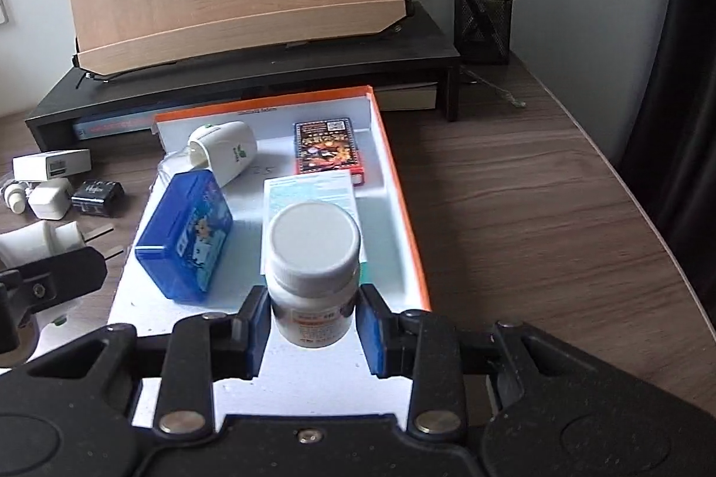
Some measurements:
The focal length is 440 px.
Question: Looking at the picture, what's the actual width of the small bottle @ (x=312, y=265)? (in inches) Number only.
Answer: 1.0

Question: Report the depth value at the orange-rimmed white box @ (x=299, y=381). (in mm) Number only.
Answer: 249

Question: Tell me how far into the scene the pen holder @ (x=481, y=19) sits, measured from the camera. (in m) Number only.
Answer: 0.500

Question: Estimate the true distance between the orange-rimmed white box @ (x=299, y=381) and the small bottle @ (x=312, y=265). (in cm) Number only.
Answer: 16.8

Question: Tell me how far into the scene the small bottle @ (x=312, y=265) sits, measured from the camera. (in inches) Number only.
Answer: 4.4

